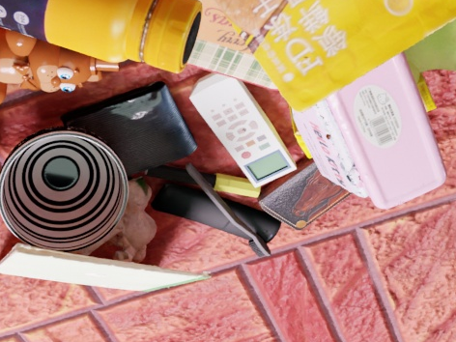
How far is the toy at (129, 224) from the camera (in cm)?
92.5
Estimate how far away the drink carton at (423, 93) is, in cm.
86.7
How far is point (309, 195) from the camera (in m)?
0.95
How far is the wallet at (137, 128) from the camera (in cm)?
88.2
